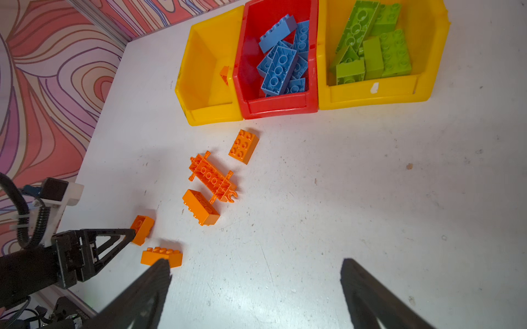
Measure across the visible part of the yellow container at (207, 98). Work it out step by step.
Actual size ≈ 18.5 cm
Edges: (208, 123), (210, 18)
Apparent size = √((210 - 208)² + (123 - 18)²) = 105 px
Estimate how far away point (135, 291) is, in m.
0.07
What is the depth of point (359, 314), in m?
0.08
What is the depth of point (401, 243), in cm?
20.7
